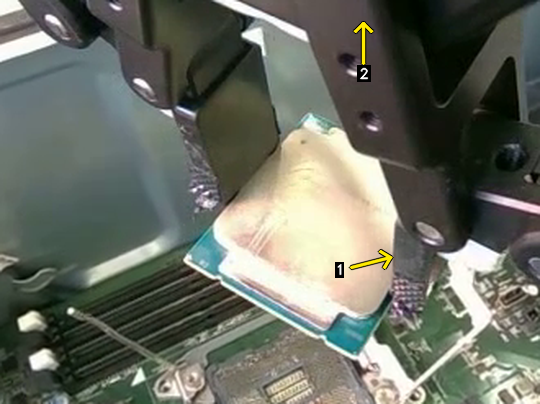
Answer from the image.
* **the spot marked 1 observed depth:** 138 millimeters
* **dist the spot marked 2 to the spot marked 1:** 77 millimeters
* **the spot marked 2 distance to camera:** 69 millimeters
